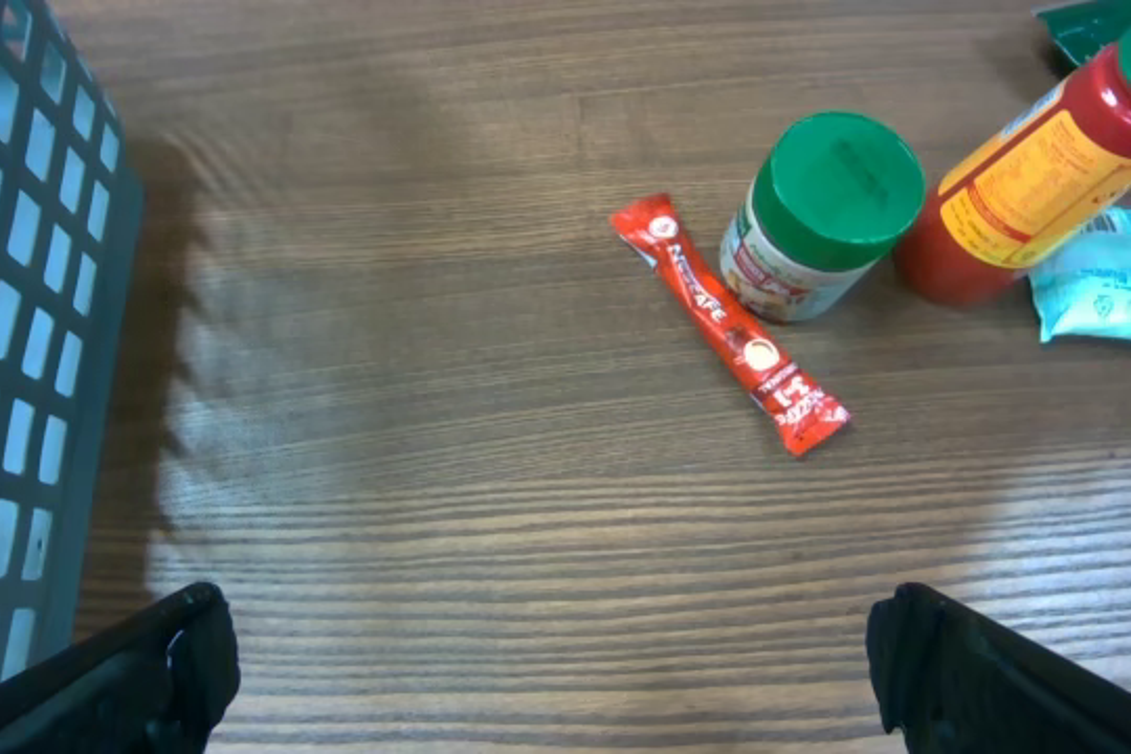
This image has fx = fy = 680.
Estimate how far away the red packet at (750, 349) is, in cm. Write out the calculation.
Real size ≈ 15.2 cm
Opposite edges: (631, 206), (825, 439)
Size in the image = sqrt((825 - 631)^2 + (439 - 206)^2) = 303 px
Distance = focal length * real size / size in the image = 680 * 15.2 / 303 = 34.1 cm
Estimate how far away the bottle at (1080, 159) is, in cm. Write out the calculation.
Real size ≈ 4.9 cm
Opposite edges: (1036, 105), (1114, 201)
Size in the image = sqrt((1114 - 1036)^2 + (201 - 105)^2) = 124 px
Distance = focal length * real size / size in the image = 680 * 4.9 / 124 = 26.9 cm
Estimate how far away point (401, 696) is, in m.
0.292
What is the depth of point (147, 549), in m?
0.308
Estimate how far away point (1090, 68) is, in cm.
24.4
